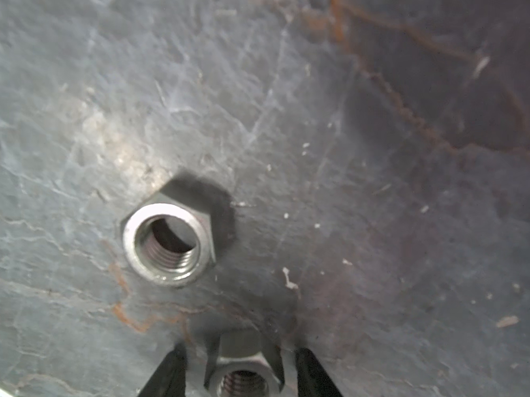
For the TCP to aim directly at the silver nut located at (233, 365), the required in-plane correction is 0.1 centimeters left and 1.1 centimeters up.
